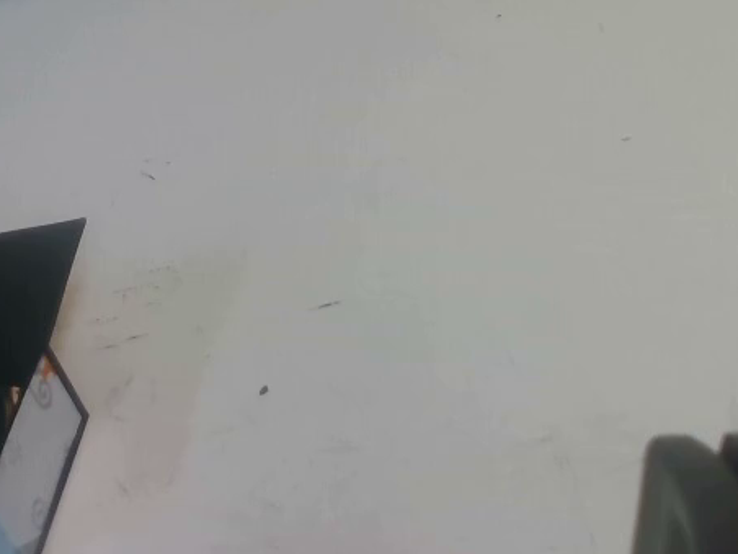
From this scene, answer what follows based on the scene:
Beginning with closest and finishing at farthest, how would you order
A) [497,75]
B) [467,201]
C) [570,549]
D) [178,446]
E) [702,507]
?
[702,507] → [570,549] → [178,446] → [467,201] → [497,75]

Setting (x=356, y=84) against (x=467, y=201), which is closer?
(x=467, y=201)

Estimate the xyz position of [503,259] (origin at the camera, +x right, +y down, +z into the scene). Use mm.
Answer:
(52, -7, 384)

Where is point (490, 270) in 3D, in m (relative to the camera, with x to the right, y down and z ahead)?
(0.047, -0.002, 0.380)

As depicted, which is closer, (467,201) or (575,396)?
(575,396)

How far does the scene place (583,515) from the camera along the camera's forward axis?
286 millimetres

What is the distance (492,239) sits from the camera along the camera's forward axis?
1.294 ft

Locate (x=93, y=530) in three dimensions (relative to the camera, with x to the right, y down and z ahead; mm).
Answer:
(-90, 83, 316)

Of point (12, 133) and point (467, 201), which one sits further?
point (12, 133)

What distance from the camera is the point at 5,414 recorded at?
1.019 feet

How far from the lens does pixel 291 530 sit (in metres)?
0.300

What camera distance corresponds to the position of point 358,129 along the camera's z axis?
0.481 meters

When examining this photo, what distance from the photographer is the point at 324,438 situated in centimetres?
32.8

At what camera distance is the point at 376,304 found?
1.234 feet

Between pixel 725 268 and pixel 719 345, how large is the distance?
39 mm

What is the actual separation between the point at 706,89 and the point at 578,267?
131mm

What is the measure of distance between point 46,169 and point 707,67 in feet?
1.075

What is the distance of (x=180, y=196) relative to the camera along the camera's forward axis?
18.27 inches

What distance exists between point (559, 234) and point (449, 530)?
144mm

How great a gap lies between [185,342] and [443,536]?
14.2 cm

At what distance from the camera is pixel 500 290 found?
1.213 ft

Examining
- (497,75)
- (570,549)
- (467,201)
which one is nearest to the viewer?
(570,549)

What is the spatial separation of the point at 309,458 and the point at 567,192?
6.44 inches
